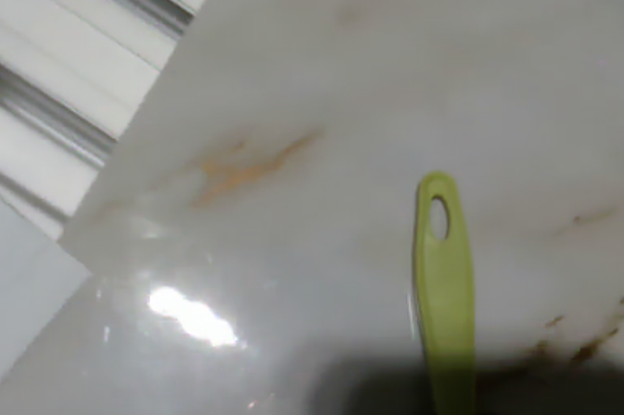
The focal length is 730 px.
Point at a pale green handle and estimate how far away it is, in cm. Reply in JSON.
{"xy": [443, 285], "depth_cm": 21.8}
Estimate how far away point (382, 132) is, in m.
0.23
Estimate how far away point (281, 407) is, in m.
0.21
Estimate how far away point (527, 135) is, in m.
0.23
